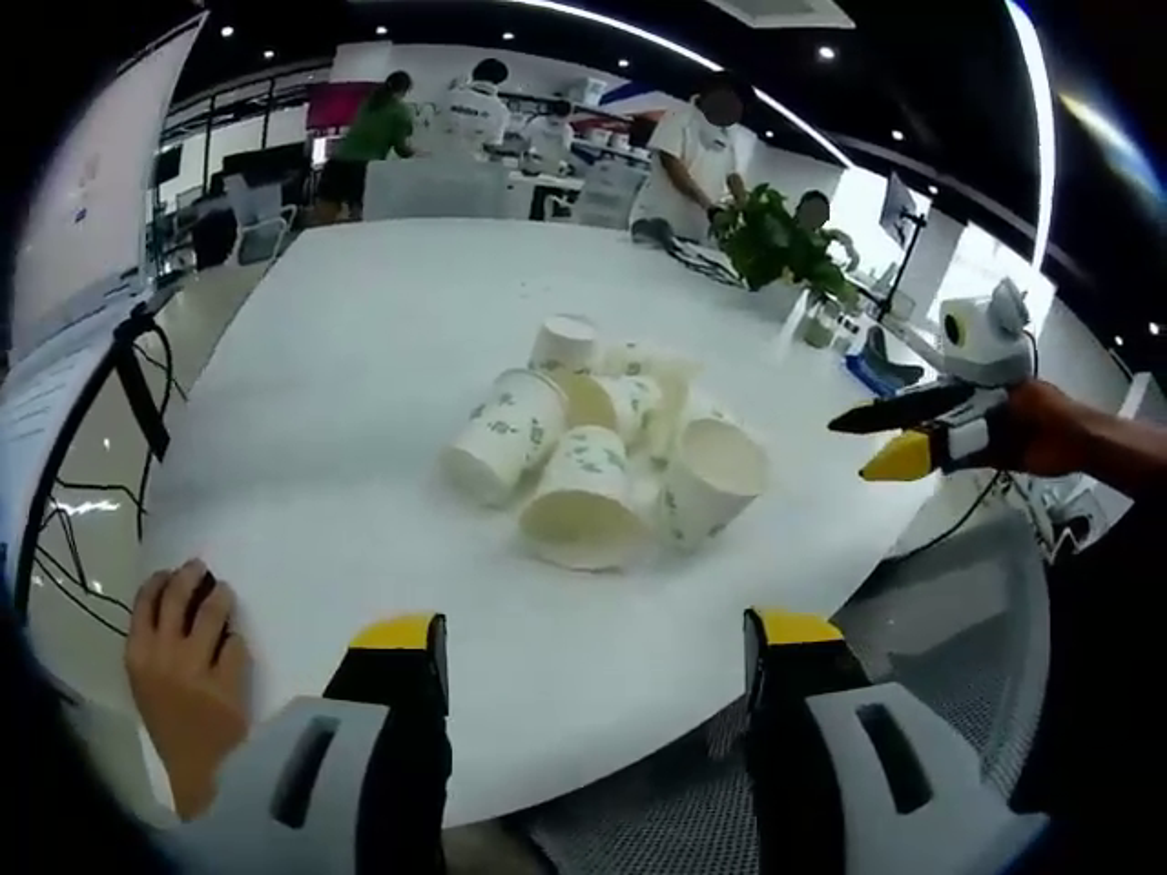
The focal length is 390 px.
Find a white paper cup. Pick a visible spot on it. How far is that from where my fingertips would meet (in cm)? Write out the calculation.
Where the fingertips would meet: at (584, 587), depth ≈ 12.4 cm
White paper cup: at (719, 469), depth ≈ 27.2 cm
Ahead = object depth − fingertip depth = 27.2 − 12.4 = 14.8 cm
Right of the fingertips ≈ 9.5 cm
Down from the fingertips ≈ -2.8 cm
Straight-line distance = √(ahead² + right² + down²) = √(14.8² + 9.5² + (-2.8)²) = 17.8 cm
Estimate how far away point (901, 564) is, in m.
0.299
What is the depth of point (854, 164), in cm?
372.3
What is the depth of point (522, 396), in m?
0.271
